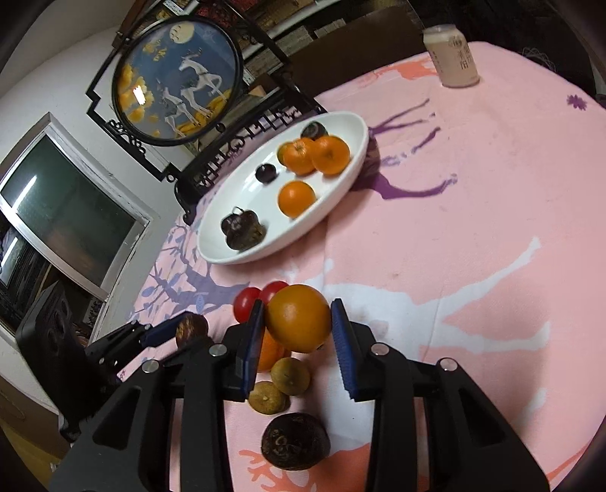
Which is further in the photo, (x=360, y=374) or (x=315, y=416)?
(x=315, y=416)

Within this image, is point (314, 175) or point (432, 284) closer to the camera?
point (432, 284)

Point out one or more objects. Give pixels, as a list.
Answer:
- window (68, 212)

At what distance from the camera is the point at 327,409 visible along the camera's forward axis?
0.114 m

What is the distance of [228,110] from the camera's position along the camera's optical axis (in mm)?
409

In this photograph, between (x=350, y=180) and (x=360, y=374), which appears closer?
(x=360, y=374)

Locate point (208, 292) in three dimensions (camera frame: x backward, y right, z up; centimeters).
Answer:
(-26.6, -11.2, -5.5)

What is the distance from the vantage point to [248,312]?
174mm

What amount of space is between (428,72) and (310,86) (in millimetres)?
843

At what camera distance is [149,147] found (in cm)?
115.0

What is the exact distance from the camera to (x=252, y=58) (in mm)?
902

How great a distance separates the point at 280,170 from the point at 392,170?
180 millimetres

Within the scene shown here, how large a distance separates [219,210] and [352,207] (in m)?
0.220

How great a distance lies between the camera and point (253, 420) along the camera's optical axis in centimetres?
13.3

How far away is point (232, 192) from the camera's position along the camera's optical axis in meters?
0.358

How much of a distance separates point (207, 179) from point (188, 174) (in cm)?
5.0

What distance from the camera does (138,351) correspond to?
16.0 cm

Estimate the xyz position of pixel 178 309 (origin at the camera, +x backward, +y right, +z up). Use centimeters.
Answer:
(-27.8, -16.4, -8.4)
